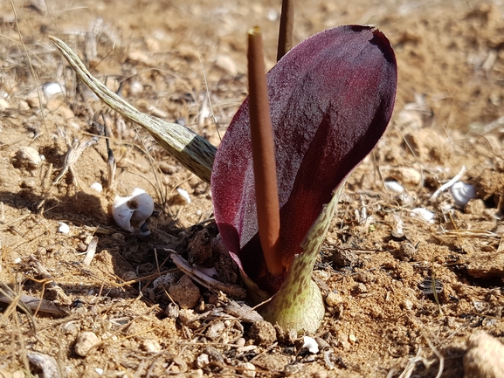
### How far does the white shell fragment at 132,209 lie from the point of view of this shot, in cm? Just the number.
38.8

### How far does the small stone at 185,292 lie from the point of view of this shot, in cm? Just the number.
34.0

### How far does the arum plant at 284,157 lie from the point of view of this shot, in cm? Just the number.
34.4

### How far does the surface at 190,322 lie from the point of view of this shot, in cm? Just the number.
33.3

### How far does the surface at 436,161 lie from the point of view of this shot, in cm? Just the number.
48.3

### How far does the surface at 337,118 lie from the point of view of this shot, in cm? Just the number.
33.3

